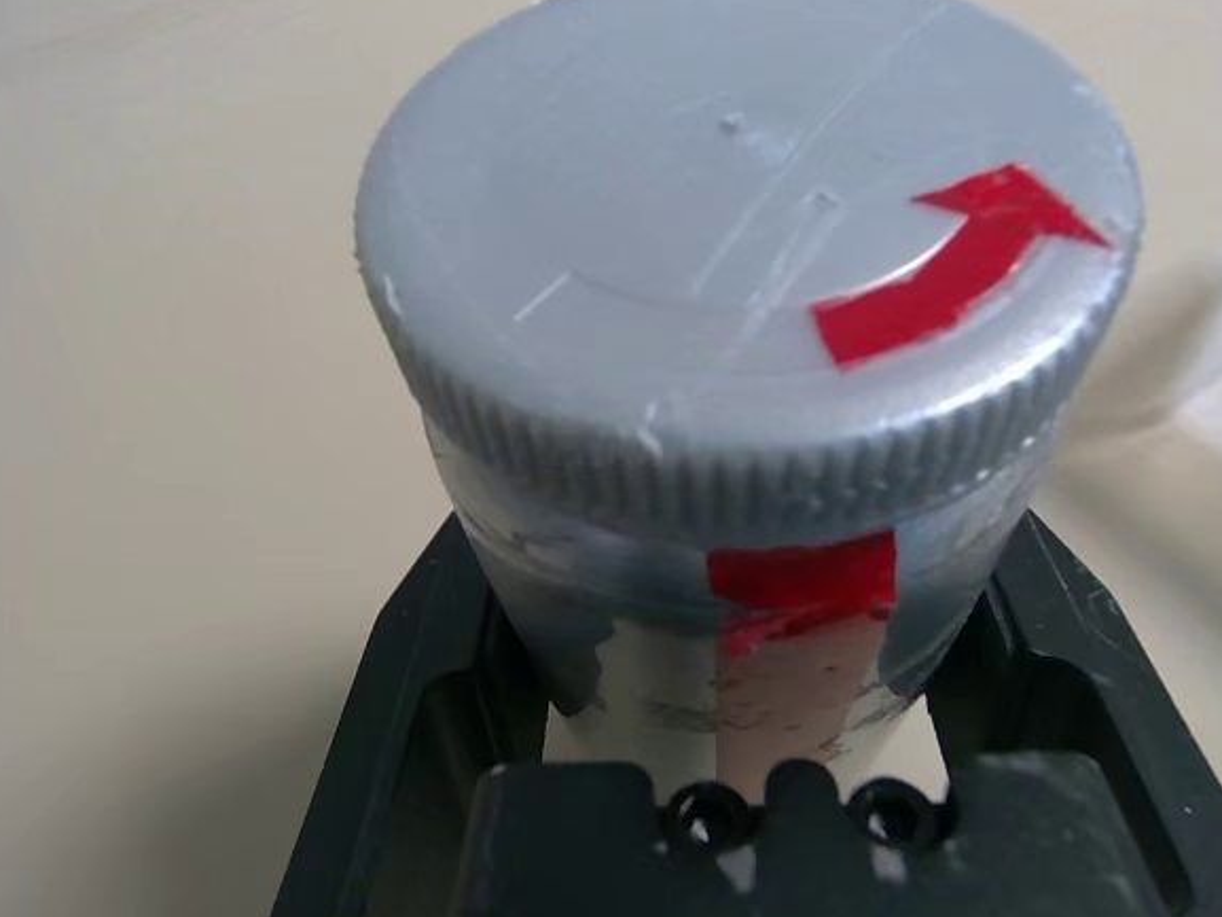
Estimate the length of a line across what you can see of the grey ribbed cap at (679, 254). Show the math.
Actual size ≈ 5.4 cm
Endpoints: (358, 254), (1134, 254)
Apparent size = 1134 - 358 = 776 px
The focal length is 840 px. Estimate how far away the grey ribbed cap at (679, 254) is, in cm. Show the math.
Distance = focal length × actual size / apparent size = 840 × 5.4 / 776 = 5.8 cm
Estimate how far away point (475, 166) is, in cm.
6.2
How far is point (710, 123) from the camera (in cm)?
6.4
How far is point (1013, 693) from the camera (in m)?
0.08
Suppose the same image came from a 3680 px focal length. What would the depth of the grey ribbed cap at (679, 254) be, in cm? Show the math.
Distance = focal length × actual size / apparent size = 3680 × 5.4 / 776 = 25.6 cm
